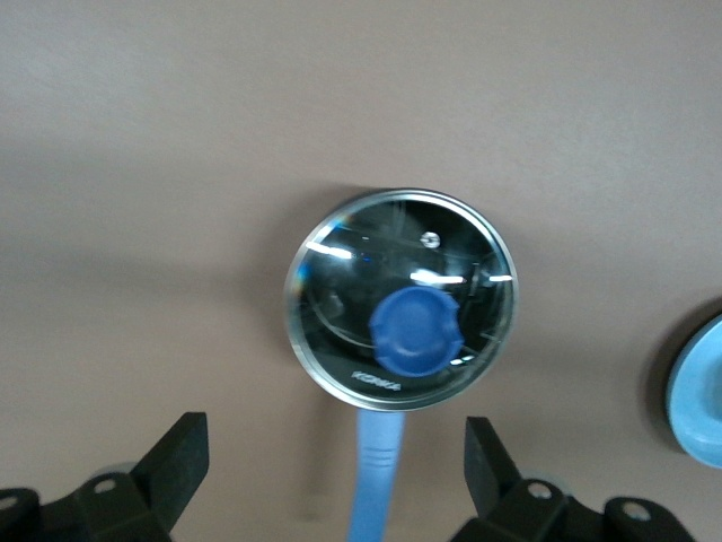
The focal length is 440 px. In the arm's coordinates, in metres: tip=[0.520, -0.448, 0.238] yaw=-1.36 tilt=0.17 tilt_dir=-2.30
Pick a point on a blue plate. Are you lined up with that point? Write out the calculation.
Blue plate: pixel (695, 381)
Going straight down, the gripper lands at: (325, 284)
Gap right in the picture: about 0.372 m
Gap up in the picture: about -0.114 m
Picture right, in the arm's axes = (cos(yaw), sin(yaw)) = (cos(-1.36), sin(-1.36)) = (0.209, -0.978)
Picture up, in the arm's axes = (-sin(yaw), cos(yaw)) = (0.978, 0.209)
Move = gap right * picture right + gap up * picture up = 0.372 * (0.209, -0.978) + (-0.114) * (0.978, 0.209) = (-0.034, -0.388) m
Goal = tip + move = (0.520, -0.448) + (-0.034, -0.388) = (0.486, -0.836) m
Distance to move = sqrt((-0.034)^2 + (-0.388)^2) = 0.389 m
Lined up (within 0.02 m)? 0.389 >= 0.02, so no
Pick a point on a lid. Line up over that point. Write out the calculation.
Lid: pixel (424, 330)
Going straight down, the gripper lands at: (325, 284)
Gap right in the picture: about 0.062 m
Gap up in the picture: about -0.002 m
Picture right, in the arm's axes = (cos(yaw), sin(yaw)) = (cos(-1.36), sin(-1.36)) = (0.209, -0.978)
Picture up, in the arm's axes = (-sin(yaw), cos(yaw)) = (0.978, 0.209)
Move = gap right * picture right + gap up * picture up = 0.062 * (0.209, -0.978) + (-0.002) * (0.978, 0.209) = (0.011, -0.061) m
Goal = tip + move = (0.520, -0.448) + (0.011, -0.061) = (0.531, -0.509) m
Distance to move = sqrt(0.011^2 + (-0.061)^2) = 0.062 m
Lined up before the move (within 0.02 m)? 0.062 >= 0.02, so no
